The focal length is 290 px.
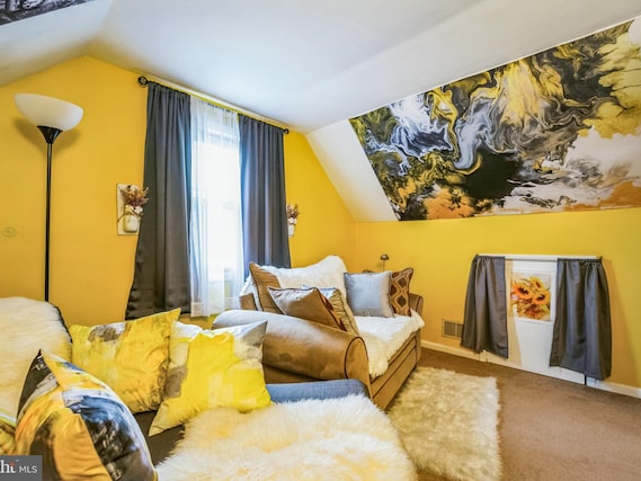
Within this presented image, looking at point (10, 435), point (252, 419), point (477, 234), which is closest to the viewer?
point (10, 435)

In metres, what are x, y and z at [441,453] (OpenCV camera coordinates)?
(0.65, 1.14, 1.57)

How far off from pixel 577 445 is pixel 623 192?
1856mm

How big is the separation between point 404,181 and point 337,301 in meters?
1.79

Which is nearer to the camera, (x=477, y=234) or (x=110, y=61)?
(x=110, y=61)

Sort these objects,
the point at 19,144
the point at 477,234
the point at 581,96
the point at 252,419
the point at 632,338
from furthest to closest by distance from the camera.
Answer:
the point at 477,234 > the point at 632,338 > the point at 581,96 > the point at 19,144 > the point at 252,419

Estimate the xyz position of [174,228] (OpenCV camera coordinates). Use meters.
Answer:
(-1.00, -0.08, 2.03)

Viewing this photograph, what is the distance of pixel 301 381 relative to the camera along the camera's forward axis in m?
1.50

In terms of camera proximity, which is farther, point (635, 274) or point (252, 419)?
point (635, 274)

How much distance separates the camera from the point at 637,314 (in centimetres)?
225

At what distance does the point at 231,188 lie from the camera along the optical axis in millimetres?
2411

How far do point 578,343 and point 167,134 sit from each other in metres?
3.54

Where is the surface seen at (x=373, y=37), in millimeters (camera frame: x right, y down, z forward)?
(301, -1150, 1669)

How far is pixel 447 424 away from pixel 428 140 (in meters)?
2.17

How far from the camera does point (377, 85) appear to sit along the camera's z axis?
2.19 metres

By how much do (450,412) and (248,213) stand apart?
209cm

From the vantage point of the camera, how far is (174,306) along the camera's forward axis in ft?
6.67

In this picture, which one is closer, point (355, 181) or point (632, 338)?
point (632, 338)

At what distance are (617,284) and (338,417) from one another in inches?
104

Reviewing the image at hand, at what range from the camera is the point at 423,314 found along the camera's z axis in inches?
132

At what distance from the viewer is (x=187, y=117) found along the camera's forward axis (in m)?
2.15

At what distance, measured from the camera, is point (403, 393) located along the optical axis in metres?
2.22

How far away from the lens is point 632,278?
2271 mm
